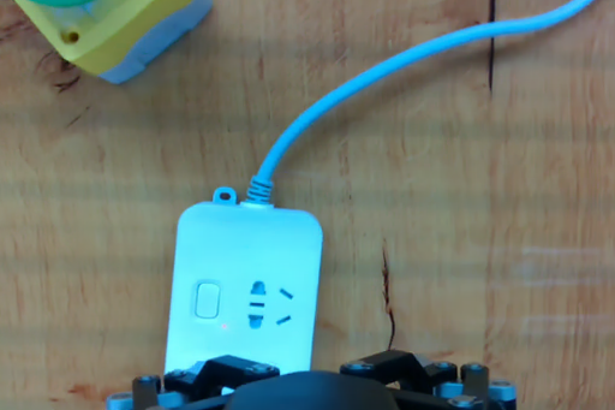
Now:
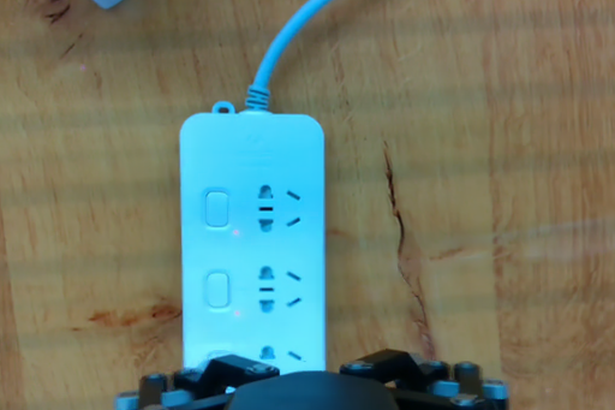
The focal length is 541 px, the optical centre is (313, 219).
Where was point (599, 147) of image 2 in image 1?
[599, 263]
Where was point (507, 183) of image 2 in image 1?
[503, 291]
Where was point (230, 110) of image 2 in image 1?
[231, 196]
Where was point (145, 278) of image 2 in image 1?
[129, 355]
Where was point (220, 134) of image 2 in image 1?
[218, 225]
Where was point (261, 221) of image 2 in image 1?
[251, 316]
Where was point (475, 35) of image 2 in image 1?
[484, 141]
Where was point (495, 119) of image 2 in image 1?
[497, 227]
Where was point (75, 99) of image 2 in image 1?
[76, 170]
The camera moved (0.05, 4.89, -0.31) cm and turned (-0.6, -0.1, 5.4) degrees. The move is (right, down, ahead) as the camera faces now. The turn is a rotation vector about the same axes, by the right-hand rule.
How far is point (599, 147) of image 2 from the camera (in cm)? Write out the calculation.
In image 1: (599, 263)
Lens distortion: small
With the camera's turn undone = (599, 263) rotated by (0.6, 0.1, -5.4) degrees = (603, 230)
Shift in y = 230 - 147 = 83 px
Pixels from centre = 230 - 219 = 11 px
Depth = (focal length * move down - pixels from centre * move ahead) / shift = (541 * 4.89 - 11 * (-0.31)) / 83 = (2645.49 - (-3.41)) / 83 = 2648.9 / 83 = 31.9 cm
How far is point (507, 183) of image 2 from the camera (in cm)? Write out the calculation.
In image 1: (503, 291)
Lens distortion: small
With the camera's turn undone = (503, 291) rotated by (0.6, 0.1, -5.4) degrees = (510, 267)
Shift in y = 267 - 183 = 84 px
Pixels from centre = 267 - 219 = 48 px
Depth = (focal length * move down - pixels from centre * move ahead) / shift = (541 * 4.89 - 48 * (-0.31)) / 84 = (2645.49 - (-14.88)) / 84 = 2660.37 / 84 = 31.7 cm
